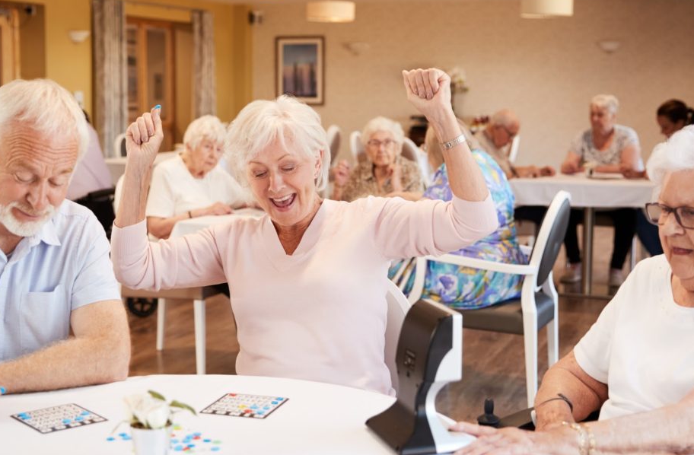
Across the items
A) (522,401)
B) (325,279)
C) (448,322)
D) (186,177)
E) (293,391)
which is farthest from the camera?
(186,177)

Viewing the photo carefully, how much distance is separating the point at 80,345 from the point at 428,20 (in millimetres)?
11605

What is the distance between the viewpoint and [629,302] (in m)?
2.04

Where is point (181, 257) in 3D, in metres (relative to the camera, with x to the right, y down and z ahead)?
(-0.41, 0.07, 2.32)

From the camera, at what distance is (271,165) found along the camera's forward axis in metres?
2.23

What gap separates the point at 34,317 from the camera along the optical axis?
6.72 feet

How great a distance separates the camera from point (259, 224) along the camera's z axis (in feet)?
7.71

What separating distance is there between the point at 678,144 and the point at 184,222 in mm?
2929

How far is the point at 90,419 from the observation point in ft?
5.60

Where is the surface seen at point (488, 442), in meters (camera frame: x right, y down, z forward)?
(0.23, 0.36, 1.57)

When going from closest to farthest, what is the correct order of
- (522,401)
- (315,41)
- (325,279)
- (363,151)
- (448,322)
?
(448,322) < (325,279) < (522,401) < (363,151) < (315,41)

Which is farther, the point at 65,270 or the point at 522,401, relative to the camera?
the point at 522,401

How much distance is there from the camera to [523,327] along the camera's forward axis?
3.75 m

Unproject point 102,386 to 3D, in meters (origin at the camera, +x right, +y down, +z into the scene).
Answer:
(-0.50, 0.32, 1.93)

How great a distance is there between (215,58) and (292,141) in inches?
460

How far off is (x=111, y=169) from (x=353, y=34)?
6533 mm

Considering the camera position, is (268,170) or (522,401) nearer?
(268,170)

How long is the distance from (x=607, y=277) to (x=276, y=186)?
17.7 feet

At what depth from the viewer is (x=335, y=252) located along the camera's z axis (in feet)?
7.32

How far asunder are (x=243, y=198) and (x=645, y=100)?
8463mm

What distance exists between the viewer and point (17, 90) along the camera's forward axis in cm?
199

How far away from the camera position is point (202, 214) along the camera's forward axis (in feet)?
15.5
